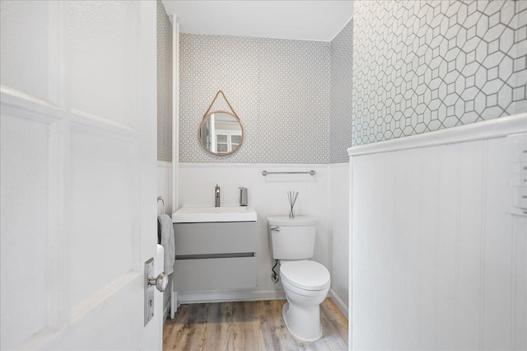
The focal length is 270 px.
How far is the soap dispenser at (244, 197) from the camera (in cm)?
250.4
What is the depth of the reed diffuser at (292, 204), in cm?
260.9
